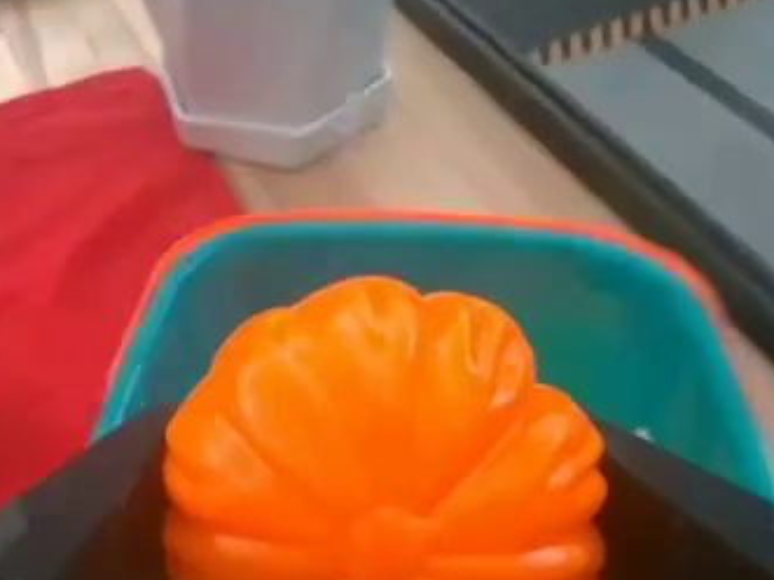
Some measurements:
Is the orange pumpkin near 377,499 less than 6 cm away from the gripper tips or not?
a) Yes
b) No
a
